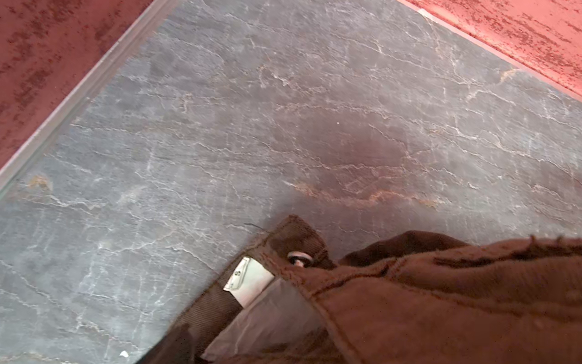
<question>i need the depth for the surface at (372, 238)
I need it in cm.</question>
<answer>32.1 cm.</answer>
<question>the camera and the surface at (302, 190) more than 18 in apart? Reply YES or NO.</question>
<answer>NO.</answer>
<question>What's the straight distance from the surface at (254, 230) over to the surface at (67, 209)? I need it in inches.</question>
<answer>6.5 in.</answer>
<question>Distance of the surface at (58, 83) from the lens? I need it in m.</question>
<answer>0.381 m.</answer>
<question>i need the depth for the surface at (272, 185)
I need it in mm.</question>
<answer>332 mm.</answer>
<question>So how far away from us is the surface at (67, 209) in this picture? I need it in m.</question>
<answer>0.317 m.</answer>
